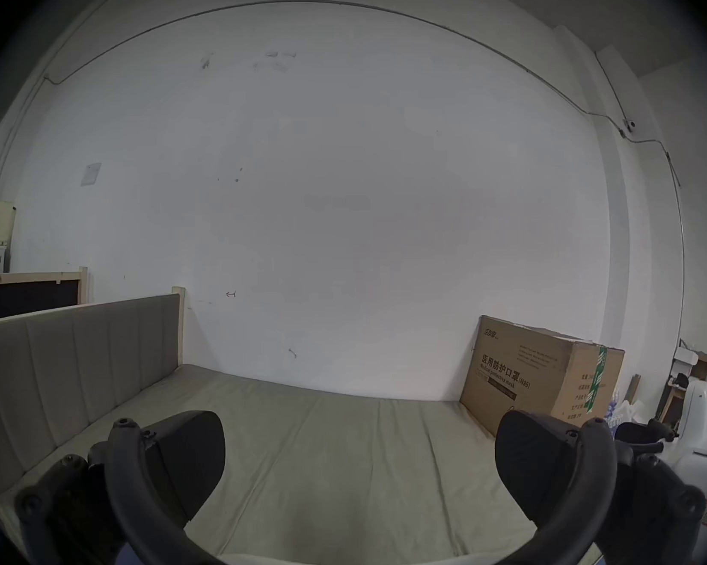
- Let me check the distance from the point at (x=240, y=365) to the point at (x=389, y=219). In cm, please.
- 99.7 cm
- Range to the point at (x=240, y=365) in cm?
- 105.8 cm
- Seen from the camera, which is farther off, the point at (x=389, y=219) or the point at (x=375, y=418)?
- the point at (x=389, y=219)
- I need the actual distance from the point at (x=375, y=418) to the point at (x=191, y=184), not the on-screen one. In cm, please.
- 141.9 cm
